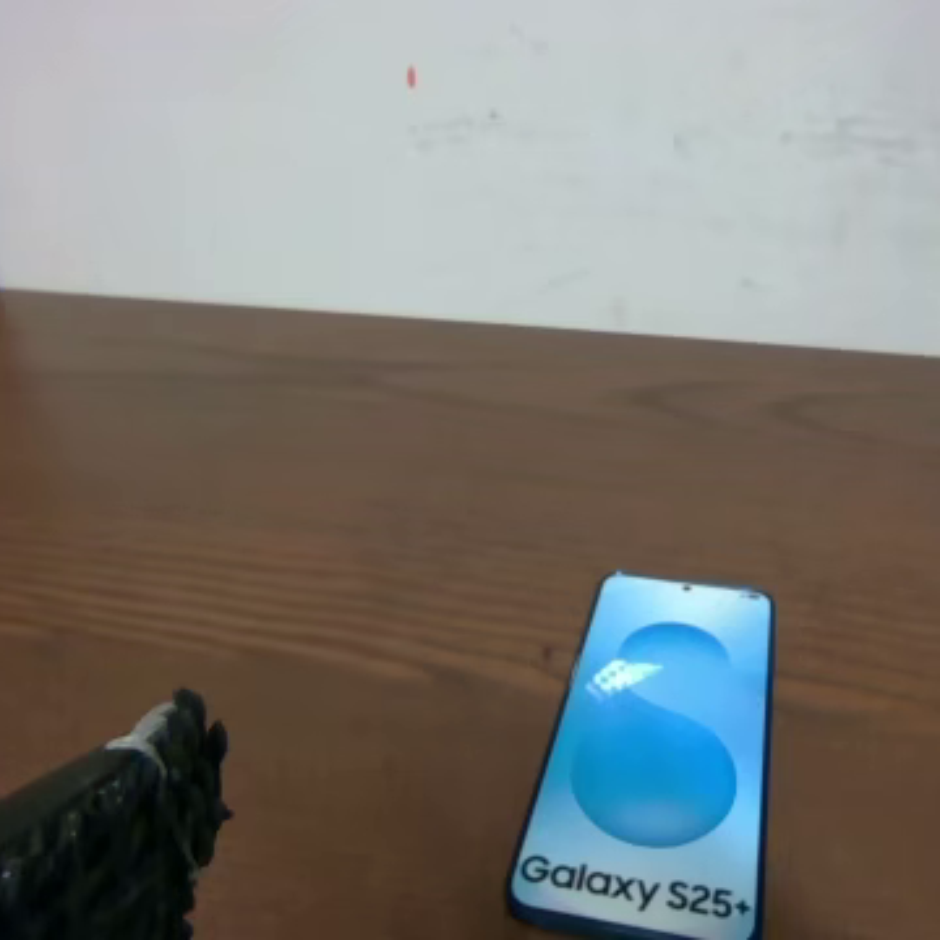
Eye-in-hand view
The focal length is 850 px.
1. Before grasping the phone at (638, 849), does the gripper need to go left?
no
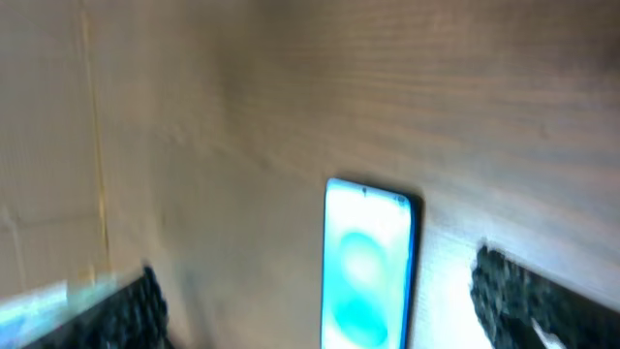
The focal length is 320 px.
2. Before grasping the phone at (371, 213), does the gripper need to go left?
no
